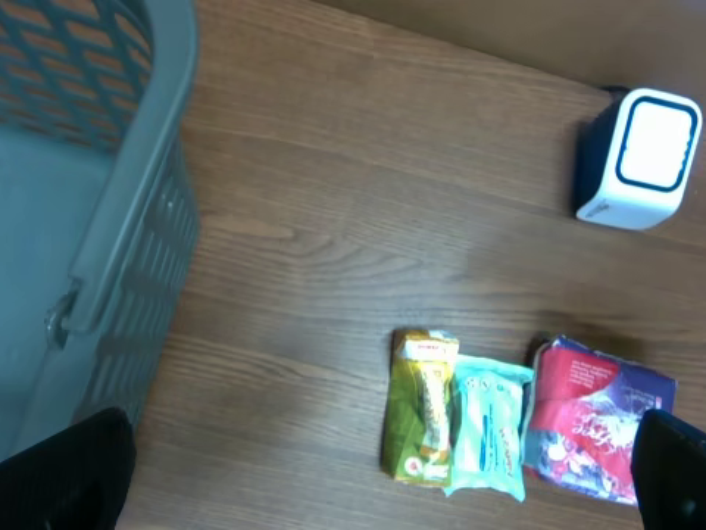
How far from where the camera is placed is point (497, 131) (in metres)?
0.52

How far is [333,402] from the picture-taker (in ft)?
1.48

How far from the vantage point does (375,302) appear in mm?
472

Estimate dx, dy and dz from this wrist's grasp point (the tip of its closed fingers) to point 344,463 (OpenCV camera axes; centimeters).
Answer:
(-1.1, 15.0, 34.9)

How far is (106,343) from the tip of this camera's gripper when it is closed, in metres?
0.22

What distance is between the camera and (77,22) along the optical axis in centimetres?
25.2

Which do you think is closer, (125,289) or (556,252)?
(125,289)

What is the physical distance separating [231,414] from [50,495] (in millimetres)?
384

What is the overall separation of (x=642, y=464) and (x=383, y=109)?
0.47 m

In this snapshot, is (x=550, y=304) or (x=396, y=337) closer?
(x=396, y=337)

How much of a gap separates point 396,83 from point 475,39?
0.334 feet

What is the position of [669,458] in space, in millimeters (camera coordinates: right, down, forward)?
(52, 32, 75)

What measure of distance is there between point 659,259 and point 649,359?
11.2 centimetres

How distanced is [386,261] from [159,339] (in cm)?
21.8

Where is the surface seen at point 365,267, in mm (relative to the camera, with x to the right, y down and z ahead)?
(13, 2, 477)

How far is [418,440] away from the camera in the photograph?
414mm

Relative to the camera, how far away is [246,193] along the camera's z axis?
0.48 meters

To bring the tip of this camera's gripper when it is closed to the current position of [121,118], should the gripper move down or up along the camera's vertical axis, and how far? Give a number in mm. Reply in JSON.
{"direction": "up", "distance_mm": 140}

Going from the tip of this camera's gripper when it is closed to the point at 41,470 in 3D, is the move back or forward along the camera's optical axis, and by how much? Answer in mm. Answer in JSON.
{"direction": "back", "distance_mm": 21}

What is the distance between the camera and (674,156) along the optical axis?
45.2 cm

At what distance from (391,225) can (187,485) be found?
1.003ft

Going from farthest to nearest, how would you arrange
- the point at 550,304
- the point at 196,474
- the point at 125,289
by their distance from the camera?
the point at 550,304 → the point at 196,474 → the point at 125,289

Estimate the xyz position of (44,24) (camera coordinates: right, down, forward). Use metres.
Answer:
(-0.175, -0.137, 0.279)

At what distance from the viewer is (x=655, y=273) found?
20.03 inches

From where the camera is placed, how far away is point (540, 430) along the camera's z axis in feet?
1.38

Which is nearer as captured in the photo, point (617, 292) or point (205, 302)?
point (205, 302)

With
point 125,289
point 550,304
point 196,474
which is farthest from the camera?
point 550,304
